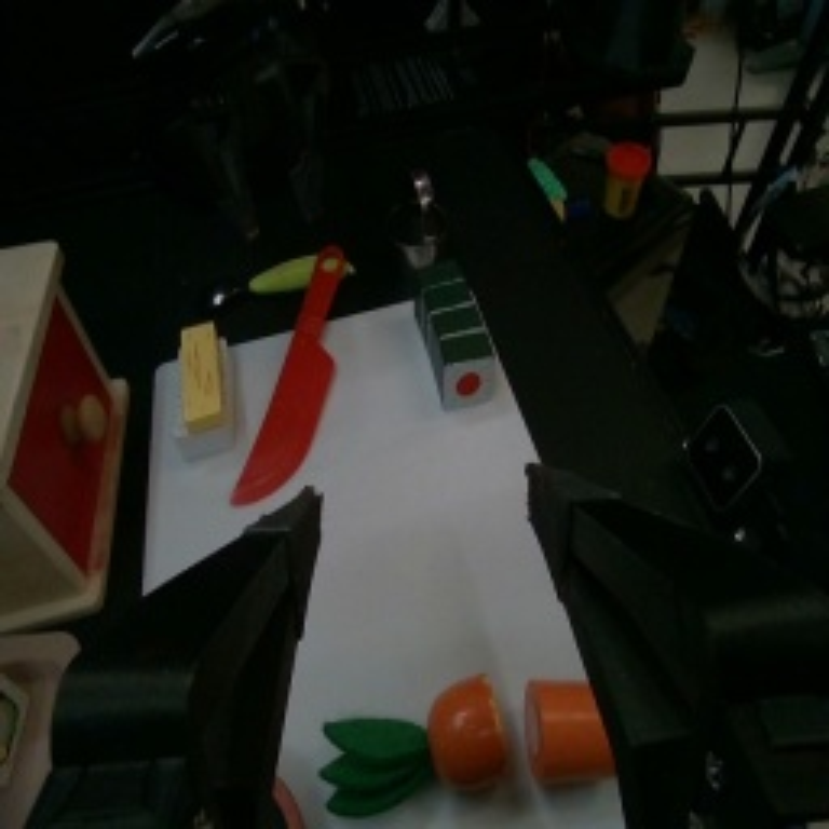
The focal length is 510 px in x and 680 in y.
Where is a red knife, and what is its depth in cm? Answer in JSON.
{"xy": [296, 409], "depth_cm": 37.7}
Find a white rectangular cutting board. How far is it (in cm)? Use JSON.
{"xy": [432, 574], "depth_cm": 31.7}
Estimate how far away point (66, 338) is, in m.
0.323
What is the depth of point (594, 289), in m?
0.447
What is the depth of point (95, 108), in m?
0.611
